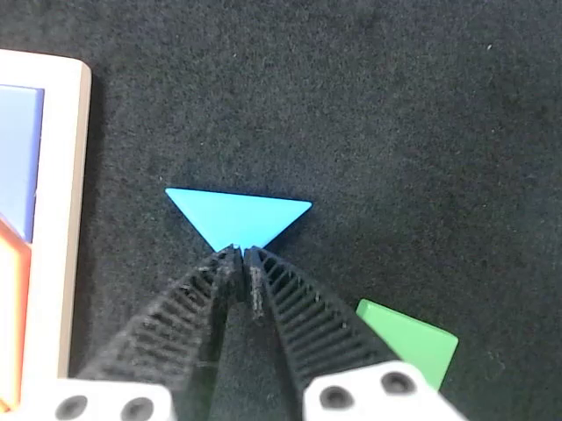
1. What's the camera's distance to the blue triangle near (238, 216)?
Close to 0.135 m.
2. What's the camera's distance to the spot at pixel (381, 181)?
Close to 0.145 m.
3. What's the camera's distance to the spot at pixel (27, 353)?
Close to 0.126 m.
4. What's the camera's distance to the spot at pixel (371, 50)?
Close to 0.145 m.
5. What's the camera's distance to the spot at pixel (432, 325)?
Close to 0.148 m.
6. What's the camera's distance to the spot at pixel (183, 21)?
Close to 0.137 m.
